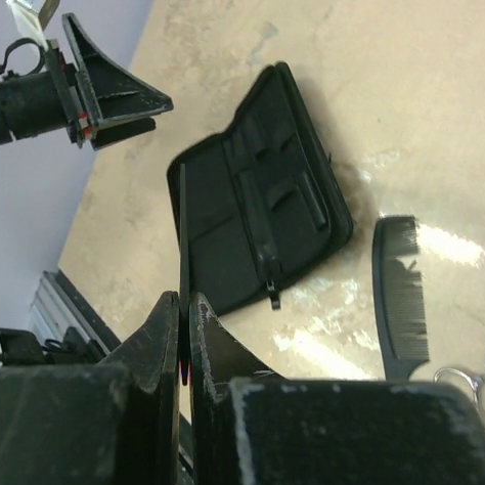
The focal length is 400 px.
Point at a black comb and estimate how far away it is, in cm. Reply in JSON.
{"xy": [396, 275], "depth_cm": 31.5}
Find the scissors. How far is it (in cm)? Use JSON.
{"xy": [475, 381], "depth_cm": 26.3}
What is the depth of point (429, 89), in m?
0.325
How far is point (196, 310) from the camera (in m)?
0.120
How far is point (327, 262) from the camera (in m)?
0.363
